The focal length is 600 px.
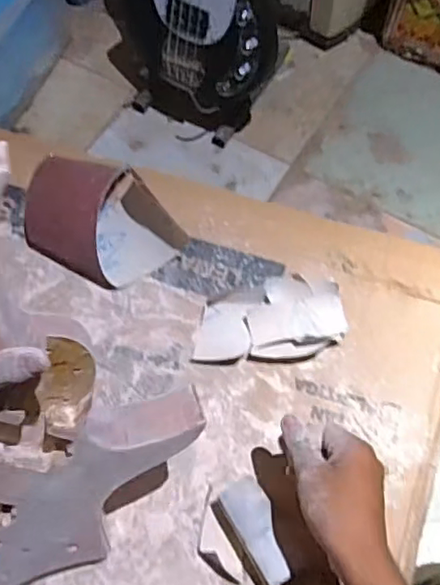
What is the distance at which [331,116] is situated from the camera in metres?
1.299

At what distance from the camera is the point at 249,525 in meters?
0.538

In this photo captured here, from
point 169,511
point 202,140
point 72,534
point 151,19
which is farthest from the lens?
point 202,140

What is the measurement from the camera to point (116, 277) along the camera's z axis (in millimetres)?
677

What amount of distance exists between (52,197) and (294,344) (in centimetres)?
30.7

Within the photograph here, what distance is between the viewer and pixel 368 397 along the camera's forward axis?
0.612 metres

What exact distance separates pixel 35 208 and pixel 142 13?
2.174 feet

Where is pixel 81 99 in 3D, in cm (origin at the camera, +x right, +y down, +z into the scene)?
(-30.5, -42.6, 132.9)

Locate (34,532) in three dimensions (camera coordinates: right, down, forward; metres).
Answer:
(-0.153, 0.198, 0.489)

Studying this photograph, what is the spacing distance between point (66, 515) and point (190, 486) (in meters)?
0.146

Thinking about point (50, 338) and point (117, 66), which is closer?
point (50, 338)

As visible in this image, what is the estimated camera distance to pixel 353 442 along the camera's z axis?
0.490 metres

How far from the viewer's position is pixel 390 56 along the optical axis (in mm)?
1359

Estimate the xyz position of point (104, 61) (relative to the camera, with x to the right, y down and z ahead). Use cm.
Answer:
(-26.0, -51.8, 135.8)

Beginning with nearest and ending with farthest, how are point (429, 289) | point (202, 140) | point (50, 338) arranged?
point (50, 338) → point (429, 289) → point (202, 140)

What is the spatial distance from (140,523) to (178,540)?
0.040m

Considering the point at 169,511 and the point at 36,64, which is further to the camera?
the point at 36,64

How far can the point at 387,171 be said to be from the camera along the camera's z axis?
49.48 inches

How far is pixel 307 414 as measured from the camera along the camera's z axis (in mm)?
612

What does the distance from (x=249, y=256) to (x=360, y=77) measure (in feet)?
2.752

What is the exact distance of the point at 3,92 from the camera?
47.89 inches

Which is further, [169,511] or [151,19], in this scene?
[151,19]

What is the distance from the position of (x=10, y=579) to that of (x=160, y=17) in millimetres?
982
